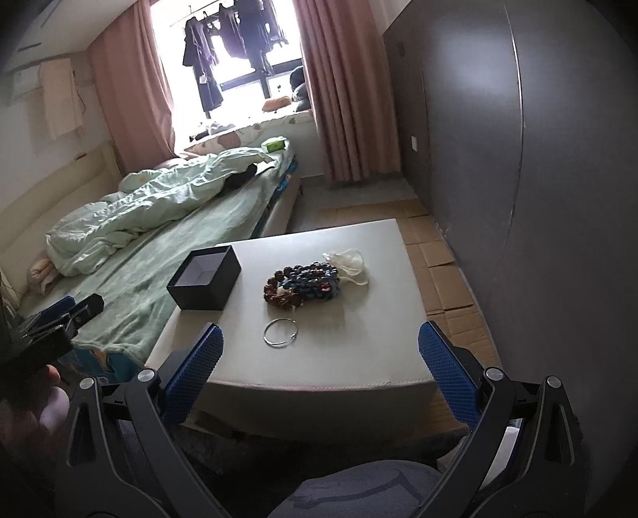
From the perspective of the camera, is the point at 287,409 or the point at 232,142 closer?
the point at 287,409

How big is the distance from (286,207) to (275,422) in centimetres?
117.4

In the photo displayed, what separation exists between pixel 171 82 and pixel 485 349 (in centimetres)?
286.6

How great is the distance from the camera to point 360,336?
0.301 metres

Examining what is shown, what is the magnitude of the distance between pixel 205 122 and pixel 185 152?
834 mm

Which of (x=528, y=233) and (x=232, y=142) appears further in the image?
(x=232, y=142)

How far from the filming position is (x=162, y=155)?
5.737 feet

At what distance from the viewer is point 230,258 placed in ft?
1.459

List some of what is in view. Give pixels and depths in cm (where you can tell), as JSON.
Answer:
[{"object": "black open box", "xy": [204, 277]}, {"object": "thin silver bangle", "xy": [280, 332]}, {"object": "white table", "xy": [359, 347], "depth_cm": 28.9}]

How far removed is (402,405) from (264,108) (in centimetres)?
265.8

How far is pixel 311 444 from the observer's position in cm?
51.6

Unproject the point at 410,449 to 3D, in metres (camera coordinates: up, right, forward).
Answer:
(-0.500, 0.233, 0.451)

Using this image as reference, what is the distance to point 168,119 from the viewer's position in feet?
5.139

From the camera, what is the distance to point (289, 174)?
1.493 meters

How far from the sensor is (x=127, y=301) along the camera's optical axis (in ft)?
1.553

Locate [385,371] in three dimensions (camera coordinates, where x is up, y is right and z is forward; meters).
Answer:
(-0.133, 0.075, 0.250)

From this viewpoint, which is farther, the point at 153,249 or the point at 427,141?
the point at 427,141

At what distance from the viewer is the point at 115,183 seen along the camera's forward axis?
182.4 cm
